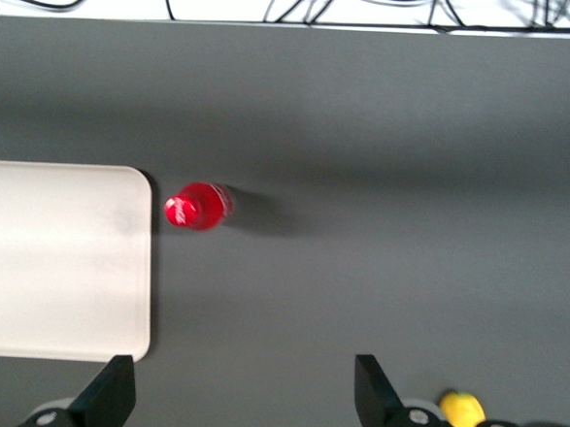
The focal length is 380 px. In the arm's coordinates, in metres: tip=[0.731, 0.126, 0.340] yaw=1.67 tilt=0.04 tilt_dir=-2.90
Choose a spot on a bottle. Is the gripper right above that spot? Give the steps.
Bottle: pixel (202, 204)
Where the gripper would land: (259, 249)
Offset right in the image ~ -0.048 m
Offset up in the image ~ 0.063 m
Image right, in the arm's axes = (cos(yaw), sin(yaw)) = (cos(1.67), sin(1.67)) = (-0.099, 0.995)
Image up, in the arm's axes = (-sin(yaw), cos(yaw)) = (-0.995, -0.099)
Move = offset right * image right + offset up * image up = -0.048 * (-0.099, 0.995) + 0.063 * (-0.995, -0.099) = (-0.058, -0.054) m
New position = tip + move = (0.731, 0.126) + (-0.058, -0.054) = (0.673, 0.072) m
Distance to move = sqrt((-0.058)**2 + (-0.054)**2) = 0.079 m
Lined up (within 0.02 m)? 0.079 >= 0.02, so no
